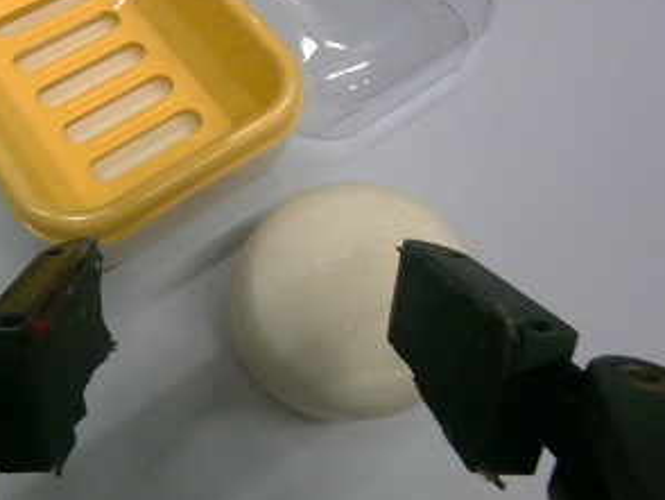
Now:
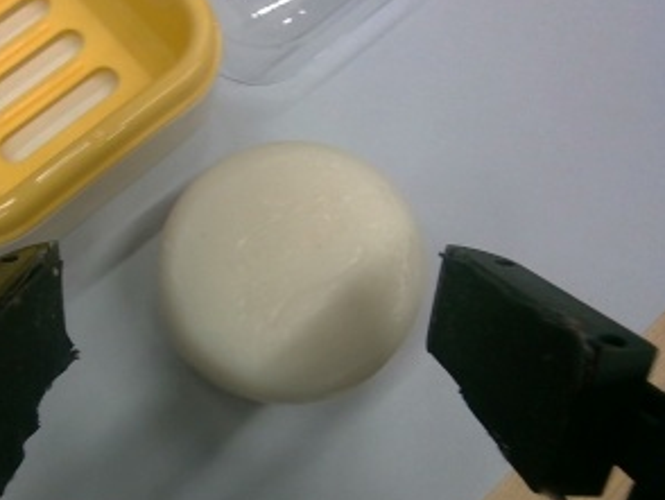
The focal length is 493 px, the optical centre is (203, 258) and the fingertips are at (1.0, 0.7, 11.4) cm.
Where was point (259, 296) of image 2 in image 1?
[333, 312]
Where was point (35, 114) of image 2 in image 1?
[123, 143]
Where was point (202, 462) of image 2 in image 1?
[250, 466]
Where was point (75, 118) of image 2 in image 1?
[158, 151]
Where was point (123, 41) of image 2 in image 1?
[208, 90]
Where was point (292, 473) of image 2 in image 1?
[331, 485]
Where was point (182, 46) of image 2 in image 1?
[267, 97]
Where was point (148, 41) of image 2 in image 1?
[232, 92]
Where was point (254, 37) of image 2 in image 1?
[323, 97]
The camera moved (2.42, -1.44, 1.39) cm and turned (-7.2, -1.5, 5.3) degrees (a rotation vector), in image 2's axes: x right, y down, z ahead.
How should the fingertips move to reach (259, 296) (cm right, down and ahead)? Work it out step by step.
Same point in image 1: (333, 312)
Lens distortion: small
With the camera's turn undone = (333, 312) rotated by (7.2, 1.5, -5.3) degrees = (348, 237)
Shift in x = 348 − 259 = 89 px
Pixels from centre = 348 − 203 = 145 px
Depth = (focal length × move right − pixels from centre × move ahead) ÷ shift = (493 × 2.42 − 145 × 1.39) ÷ 89 = (1193.06 − 201.55) ÷ 89 = 991.51 ÷ 89 = 11.1 cm
Right of the camera = (x − centre x) × depth ÷ focal length = (259 − 203) × 11.1 ÷ 493 = 1.3 cm
Down from the camera = (y − centre y) × depth ÷ focal length = (296 − 258) × 11.1 ÷ 493 = 0.9 cm
Offset = (right, down, depth) − fingertips = (1.3, 0.9, 11.1) − (1.0, 0.7, 11.4) = (0.3, 0.2, -0.3) cm
If I closed now, would that point be between the fingertips? yes
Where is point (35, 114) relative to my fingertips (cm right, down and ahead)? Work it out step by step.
Same point in image 1: (123, 143)
Lens distortion: small
With the camera's turn undone = (123, 143) rotated by (7.2, 1.5, -5.3) degrees = (120, 84)
Shift in x = 120 − 35 = 85 px
Pixels from centre = 120 − 203 = -83 px
Depth = (focal length × move right − pixels from centre × move ahead) ÷ shift = (493 × 2.42 − (-83) × 1.39) ÷ 85 = (1193.06 − (-115.37)) ÷ 85 = 1308.43 ÷ 85 = 15.4 cm
Right of the camera = (x − centre x) × depth ÷ focal length = (35 − 203) × 15.4 ÷ 493 = -5.2 cm
Down from the camera = (y − centre y) × depth ÷ focal length = (114 − 258) × 15.4 ÷ 493 = -4.5 cm
Offset = (right, down, depth) − fingertips = (-5.2, -4.5, 15.4) − (1.0, 0.7, 11.4) = (-6.2, -5.2, 4.0) cm
If I closed now, would that point be between the fingertips? no
